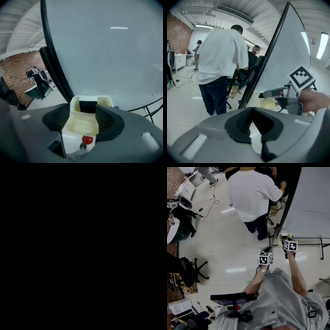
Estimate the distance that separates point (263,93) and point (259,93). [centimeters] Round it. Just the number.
8

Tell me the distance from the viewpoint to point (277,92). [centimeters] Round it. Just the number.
14

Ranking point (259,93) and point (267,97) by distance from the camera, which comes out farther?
point (259,93)

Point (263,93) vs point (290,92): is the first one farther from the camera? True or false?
true

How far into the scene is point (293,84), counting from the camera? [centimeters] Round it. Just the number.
9

